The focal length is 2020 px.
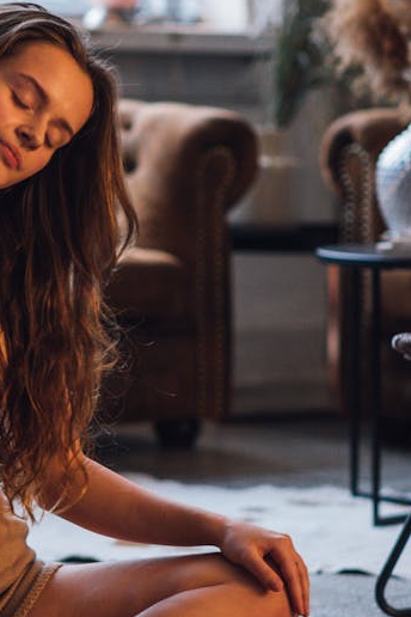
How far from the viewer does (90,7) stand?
5811mm

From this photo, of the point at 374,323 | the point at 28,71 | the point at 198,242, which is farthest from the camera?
the point at 198,242

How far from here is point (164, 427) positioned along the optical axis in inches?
179

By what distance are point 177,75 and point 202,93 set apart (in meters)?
0.11

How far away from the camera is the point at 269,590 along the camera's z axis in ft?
6.86

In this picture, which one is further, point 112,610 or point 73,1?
point 73,1

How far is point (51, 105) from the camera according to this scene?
79.4 inches

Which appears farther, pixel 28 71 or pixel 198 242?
pixel 198 242

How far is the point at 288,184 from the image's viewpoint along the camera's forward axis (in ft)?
17.5

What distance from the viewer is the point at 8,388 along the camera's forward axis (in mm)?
2124

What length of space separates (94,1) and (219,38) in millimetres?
481

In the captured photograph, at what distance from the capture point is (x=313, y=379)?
6.00 metres

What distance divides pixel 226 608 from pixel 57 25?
62cm

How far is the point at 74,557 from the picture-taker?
3119mm

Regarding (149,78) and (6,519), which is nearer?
(6,519)

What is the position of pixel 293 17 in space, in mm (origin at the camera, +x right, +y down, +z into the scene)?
(238, -789, 5472)

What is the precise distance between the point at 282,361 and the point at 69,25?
3899 mm

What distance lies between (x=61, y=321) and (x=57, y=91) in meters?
0.27

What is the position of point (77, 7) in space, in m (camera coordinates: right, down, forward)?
(-0.37, -0.87, 5.83)

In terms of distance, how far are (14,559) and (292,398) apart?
3.43 m

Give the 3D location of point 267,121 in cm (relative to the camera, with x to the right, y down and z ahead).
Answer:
(18, -55, 590)

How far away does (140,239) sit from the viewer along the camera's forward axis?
4495 millimetres

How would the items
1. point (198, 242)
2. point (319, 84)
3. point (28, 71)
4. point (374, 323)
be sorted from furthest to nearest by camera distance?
point (319, 84) → point (198, 242) → point (374, 323) → point (28, 71)
